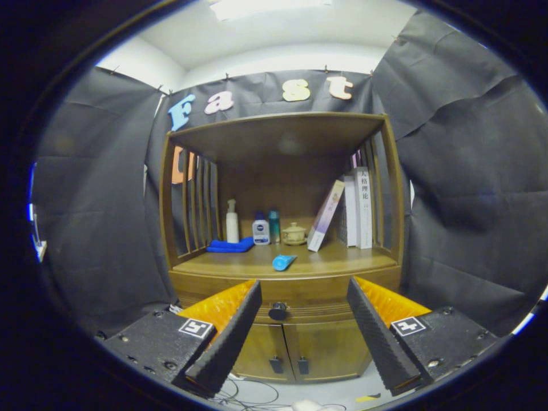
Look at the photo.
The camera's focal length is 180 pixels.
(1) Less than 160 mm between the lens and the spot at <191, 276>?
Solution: No
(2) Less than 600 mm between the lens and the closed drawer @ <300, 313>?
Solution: Yes
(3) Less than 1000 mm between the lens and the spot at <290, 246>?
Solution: Yes
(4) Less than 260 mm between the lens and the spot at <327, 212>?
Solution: No
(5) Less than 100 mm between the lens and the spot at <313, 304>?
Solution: No
